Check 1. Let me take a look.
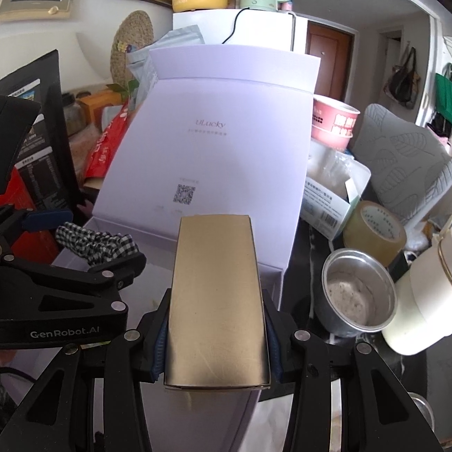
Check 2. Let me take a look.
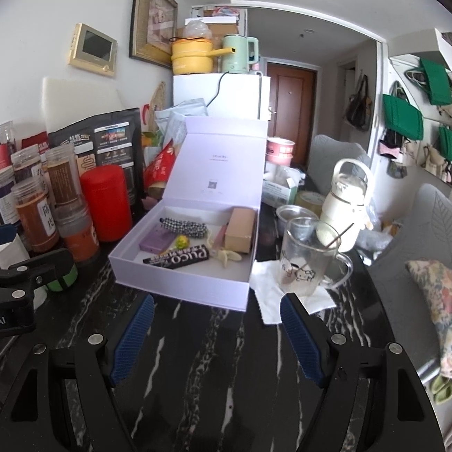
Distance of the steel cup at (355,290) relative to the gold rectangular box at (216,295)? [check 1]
0.212m
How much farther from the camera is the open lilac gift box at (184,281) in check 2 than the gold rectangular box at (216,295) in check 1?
0.196m
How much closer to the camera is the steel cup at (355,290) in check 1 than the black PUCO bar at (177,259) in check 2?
0.149m
